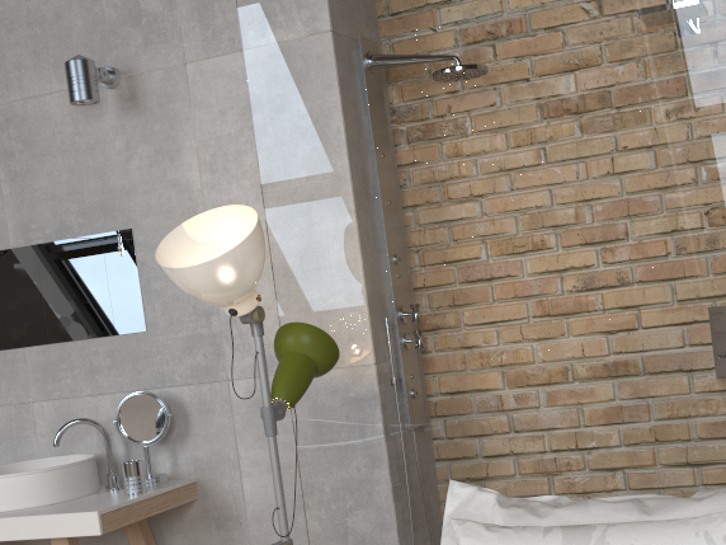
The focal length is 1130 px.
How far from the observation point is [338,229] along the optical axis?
317 cm

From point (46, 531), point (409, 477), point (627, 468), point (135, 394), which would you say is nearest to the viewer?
point (627, 468)

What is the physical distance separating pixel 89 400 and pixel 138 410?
0.32 m

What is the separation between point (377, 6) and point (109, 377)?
6.17 feet

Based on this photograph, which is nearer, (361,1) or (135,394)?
(361,1)

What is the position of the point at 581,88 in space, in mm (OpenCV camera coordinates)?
(561, -471, 2877)

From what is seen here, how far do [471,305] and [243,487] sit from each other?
1.44 metres

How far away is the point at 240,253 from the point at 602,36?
42.1 inches

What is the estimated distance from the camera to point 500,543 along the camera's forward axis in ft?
8.07

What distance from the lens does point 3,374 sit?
4466 mm

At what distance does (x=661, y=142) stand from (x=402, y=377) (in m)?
0.94

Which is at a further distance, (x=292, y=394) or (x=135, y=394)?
(x=135, y=394)

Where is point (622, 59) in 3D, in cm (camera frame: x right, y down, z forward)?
(66, -54, 283)

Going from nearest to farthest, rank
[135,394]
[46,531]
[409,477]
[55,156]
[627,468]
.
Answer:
1. [627,468]
2. [409,477]
3. [46,531]
4. [135,394]
5. [55,156]

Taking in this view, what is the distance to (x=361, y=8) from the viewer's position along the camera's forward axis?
3128 millimetres

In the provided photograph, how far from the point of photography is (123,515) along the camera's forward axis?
3.73 meters

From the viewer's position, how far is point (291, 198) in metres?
3.23

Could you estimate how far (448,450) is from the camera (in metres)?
3.05

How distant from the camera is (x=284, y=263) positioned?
324cm

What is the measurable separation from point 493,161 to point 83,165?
1.90 meters

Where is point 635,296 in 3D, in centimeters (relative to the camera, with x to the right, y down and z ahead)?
(69, 6, 283)

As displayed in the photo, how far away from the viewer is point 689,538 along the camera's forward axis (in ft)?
7.47

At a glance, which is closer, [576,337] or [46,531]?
[576,337]
